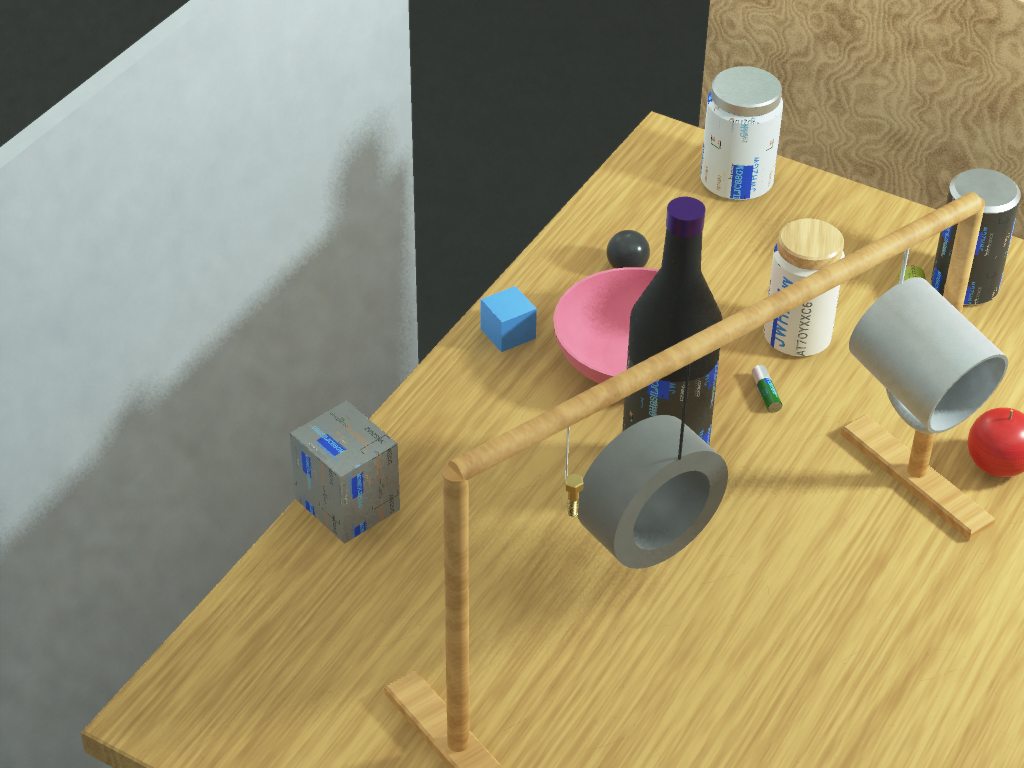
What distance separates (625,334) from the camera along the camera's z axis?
193.1 centimetres

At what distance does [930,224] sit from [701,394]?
0.814 ft

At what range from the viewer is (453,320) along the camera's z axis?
305.3 cm

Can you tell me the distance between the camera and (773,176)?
6.859 ft

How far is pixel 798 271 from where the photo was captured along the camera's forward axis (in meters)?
1.845

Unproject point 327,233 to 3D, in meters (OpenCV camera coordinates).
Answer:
(-0.211, -0.172, 2.335)

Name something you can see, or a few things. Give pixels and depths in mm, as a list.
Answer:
- mug (927,356): 1555 mm
- box (345,471): 1687 mm

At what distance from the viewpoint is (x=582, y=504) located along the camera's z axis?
156.8 centimetres

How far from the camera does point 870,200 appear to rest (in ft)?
6.861

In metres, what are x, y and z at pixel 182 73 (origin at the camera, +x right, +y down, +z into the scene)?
(-0.317, -0.298, 1.959)

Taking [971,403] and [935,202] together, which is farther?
[935,202]

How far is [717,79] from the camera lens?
6.677 ft

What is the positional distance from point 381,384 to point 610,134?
949 mm

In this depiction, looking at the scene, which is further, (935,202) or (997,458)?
(935,202)

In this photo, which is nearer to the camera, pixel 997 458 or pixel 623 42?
pixel 997 458

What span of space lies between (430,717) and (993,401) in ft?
2.068

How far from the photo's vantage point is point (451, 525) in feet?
4.569

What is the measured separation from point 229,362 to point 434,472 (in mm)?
513
